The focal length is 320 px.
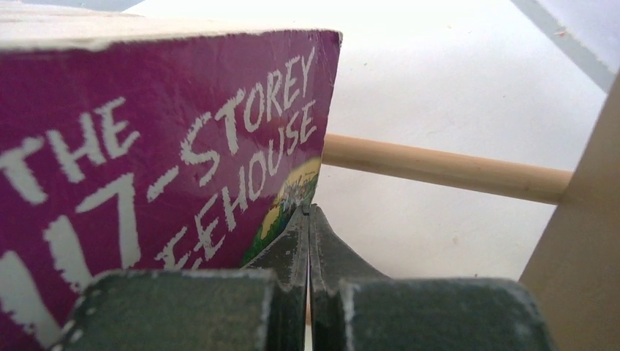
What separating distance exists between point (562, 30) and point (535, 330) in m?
0.371

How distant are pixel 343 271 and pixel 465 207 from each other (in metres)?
0.209

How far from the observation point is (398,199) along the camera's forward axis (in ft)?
0.856

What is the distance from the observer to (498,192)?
0.137 meters

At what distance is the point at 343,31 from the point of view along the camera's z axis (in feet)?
1.067

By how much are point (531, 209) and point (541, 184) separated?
0.448ft

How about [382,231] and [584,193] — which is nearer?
[584,193]

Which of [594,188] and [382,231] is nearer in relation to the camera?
[594,188]

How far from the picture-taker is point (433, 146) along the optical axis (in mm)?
270

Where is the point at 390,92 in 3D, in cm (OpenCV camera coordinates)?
(7.3, -7.8, 29.4)

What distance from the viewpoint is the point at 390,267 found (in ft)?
0.802

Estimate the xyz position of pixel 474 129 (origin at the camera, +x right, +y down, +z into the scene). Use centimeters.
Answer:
(14.0, -4.0, 27.1)

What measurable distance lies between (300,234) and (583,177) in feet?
0.365

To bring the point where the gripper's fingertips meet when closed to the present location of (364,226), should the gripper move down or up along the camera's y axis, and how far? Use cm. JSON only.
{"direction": "down", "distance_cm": 2.4}

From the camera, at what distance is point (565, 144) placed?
257 millimetres

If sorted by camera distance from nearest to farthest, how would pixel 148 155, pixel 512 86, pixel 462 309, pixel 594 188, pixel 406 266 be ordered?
pixel 462 309, pixel 148 155, pixel 594 188, pixel 406 266, pixel 512 86

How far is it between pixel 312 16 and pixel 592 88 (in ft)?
0.884

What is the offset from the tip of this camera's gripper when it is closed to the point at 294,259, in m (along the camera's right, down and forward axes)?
(-0.003, 0.006, -0.065)

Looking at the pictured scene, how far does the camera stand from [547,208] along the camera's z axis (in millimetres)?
242

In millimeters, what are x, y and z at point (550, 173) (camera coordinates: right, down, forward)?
(101, -1, 132)

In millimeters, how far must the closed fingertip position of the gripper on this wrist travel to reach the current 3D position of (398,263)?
127

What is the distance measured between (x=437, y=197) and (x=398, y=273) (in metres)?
0.069

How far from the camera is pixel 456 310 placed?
0.103 ft

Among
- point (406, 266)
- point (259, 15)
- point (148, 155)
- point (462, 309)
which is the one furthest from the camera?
point (259, 15)

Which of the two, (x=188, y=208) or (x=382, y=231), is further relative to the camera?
(x=382, y=231)

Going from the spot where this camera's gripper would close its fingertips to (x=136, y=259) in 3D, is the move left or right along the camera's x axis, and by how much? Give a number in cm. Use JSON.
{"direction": "left", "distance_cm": 3.1}

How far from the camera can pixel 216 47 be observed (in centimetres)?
6.1
